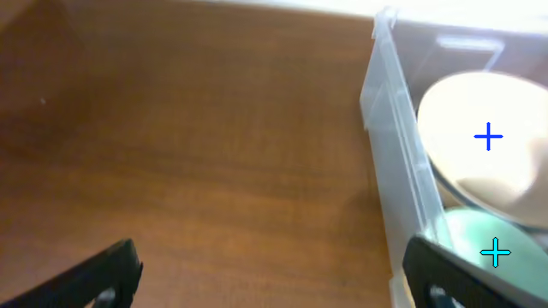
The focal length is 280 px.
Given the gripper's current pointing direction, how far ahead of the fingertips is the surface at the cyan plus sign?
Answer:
~12.3 cm
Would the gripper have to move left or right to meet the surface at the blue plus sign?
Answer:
Right
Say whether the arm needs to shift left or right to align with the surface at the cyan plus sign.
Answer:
Right
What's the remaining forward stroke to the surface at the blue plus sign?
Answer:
~27.1 cm
